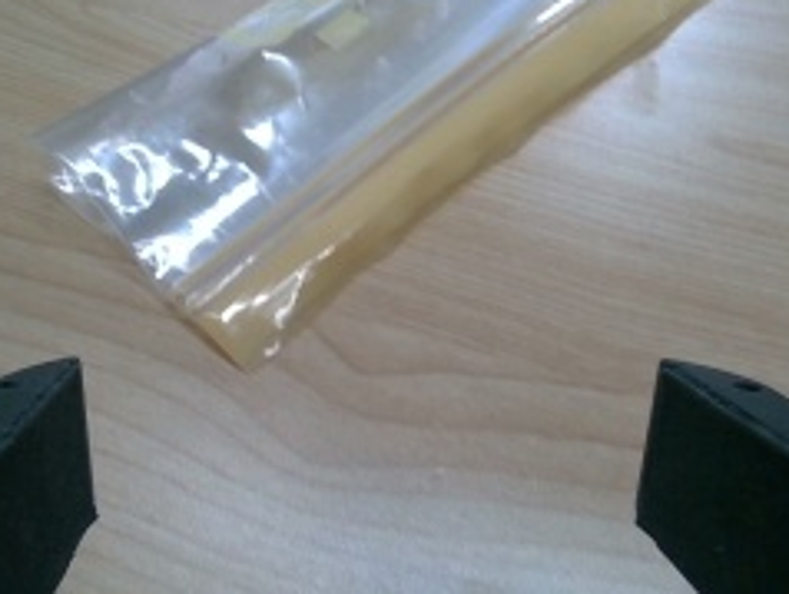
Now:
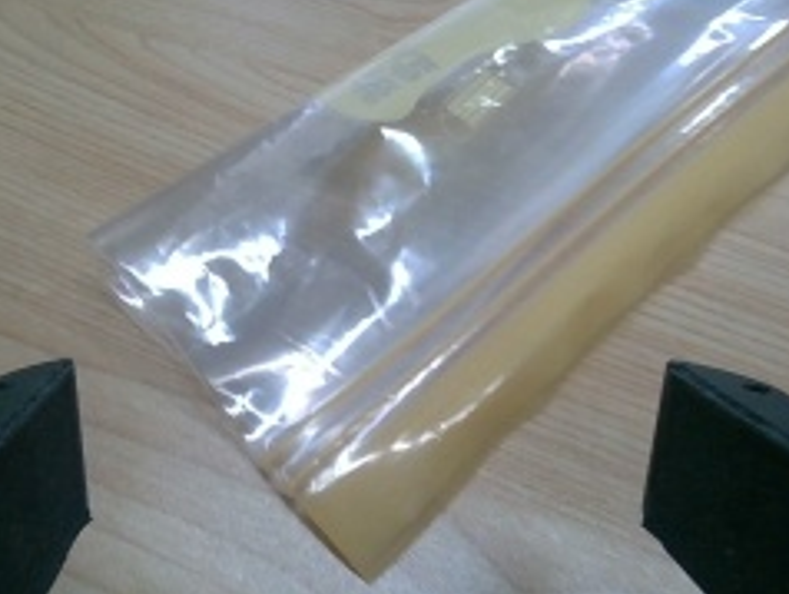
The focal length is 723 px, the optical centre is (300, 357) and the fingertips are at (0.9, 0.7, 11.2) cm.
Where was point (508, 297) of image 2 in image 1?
[360, 171]
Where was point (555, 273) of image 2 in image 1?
[398, 154]
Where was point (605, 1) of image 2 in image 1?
out of view
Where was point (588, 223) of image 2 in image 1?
[426, 117]
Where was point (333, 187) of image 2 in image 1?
[224, 96]
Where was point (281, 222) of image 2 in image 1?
[183, 123]
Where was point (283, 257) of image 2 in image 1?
[184, 149]
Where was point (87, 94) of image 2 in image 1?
[36, 49]
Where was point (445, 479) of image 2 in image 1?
[311, 300]
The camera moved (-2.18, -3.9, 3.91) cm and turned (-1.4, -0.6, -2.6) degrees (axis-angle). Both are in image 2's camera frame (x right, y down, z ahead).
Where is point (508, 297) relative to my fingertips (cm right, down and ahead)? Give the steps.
Same point in image 1: (360, 171)
Lens distortion: small
Without the rotation = (360, 171) rotated by (1.4, 0.6, 2.6) degrees = (377, 155)
Shift in y = 155 − 297 = -142 px
Pixels from centre = 155 − 357 = -202 px
Depth = (focal length × move down − pixels from centre × move ahead) ÷ shift = (723 × (-3.9) − (-202) × 3.91) ÷ (-142) = (-2819.7 − (-789.82)) ÷ (-142) = -2029.88 ÷ (-142) = 14.3 cm
Right of the camera = (x − centre x) × depth ÷ focal length = (508 − 300) × 14.3 ÷ 723 = 4.1 cm
Down from the camera = (y − centre y) × depth ÷ focal length = (297 − 357) × 14.3 ÷ 723 = -1.2 cm
Offset = (right, down, depth) − fingertips = (4.1, -1.2, 14.3) − (0.9, 0.7, 11.2) = (3.2, -1.9, 3.1) cm
Would the fingertips close on that exact spot? no
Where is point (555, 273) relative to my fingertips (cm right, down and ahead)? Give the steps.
Same point in image 1: (398, 154)
Lens distortion: small
Without the rotation = (398, 154) rotated by (1.4, 0.6, 2.6) degrees = (416, 139)
Shift in x = 416 − 555 = -139 px
Pixels from centre = 416 − 300 = 116 px
Depth = (focal length × move right − pixels from centre × move ahead) ÷ shift = (723 × (-2.18) − 116 × 3.91) ÷ (-139) = (-1576.14 − 453.56) ÷ (-139) = -2029.7 ÷ (-139) = 14.6 cm
Right of the camera = (x − centre x) × depth ÷ focal length = (555 − 300) × 14.6 ÷ 723 = 5.1 cm
Down from the camera = (y − centre y) × depth ÷ focal length = (273 − 357) × 14.6 ÷ 723 = -1.7 cm
Offset = (right, down, depth) − fingertips = (5.1, -1.7, 14.6) − (0.9, 0.7, 11.2) = (4.2, -2.4, 3.4) cm
Would the fingertips close on that exact spot? no
